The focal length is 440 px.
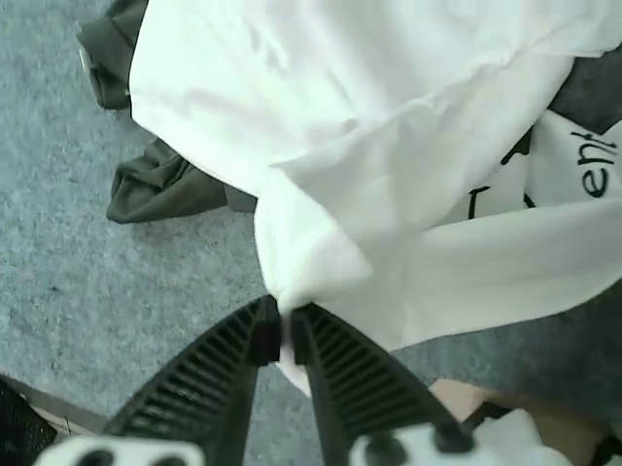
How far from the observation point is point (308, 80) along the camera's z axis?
8.73 inches

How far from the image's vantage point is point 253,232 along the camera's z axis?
0.863ft

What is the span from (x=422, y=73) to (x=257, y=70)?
83mm

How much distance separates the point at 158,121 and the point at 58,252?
14.5 cm

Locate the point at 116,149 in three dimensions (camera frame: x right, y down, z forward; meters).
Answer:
(-0.131, -0.057, 0.298)

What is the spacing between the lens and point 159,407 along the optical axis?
8.6 centimetres

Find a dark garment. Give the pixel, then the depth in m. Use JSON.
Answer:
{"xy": [155, 183], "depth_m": 0.268}

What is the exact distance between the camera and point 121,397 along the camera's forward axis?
29.5cm

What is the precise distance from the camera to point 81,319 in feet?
1.006

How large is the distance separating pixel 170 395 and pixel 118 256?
0.232 meters

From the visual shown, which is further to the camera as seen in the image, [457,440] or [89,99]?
[89,99]

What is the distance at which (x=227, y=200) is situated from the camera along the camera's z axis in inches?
9.83

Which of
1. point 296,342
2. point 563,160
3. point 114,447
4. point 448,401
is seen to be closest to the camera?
point 114,447

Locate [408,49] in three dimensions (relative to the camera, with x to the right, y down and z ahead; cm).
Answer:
(4.9, -9.1, 21.7)

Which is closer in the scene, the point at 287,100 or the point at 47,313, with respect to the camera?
the point at 287,100

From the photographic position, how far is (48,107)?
0.317 m

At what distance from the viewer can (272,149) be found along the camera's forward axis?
0.758 ft

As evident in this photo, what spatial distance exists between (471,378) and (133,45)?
0.267 m
